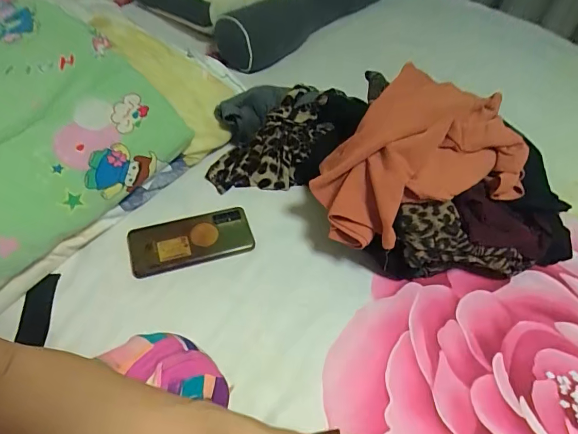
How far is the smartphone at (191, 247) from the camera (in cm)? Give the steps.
Opposite edges: (129, 256), (249, 226)
Real size across the line of sight: about 16.7 cm
Size in pixels = sqrt((249 - 129)^2 + (256 - 226)^2) = 124 px
Focal length: about 400 px
Distance from the camera = focal length * real size / size in pixels = 400 * 16.7 / 124 = 53.9 cm
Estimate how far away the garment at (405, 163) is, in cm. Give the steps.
Opposite edges: (310, 190), (499, 115)
Real size across the line of sight: about 26.9 cm
Size in pixels = sqrt((499 - 310)^2 + (190 - 115)^2) = 203 px
Distance from the camera = focal length * real size / size in pixels = 400 * 26.9 / 203 = 53.0 cm
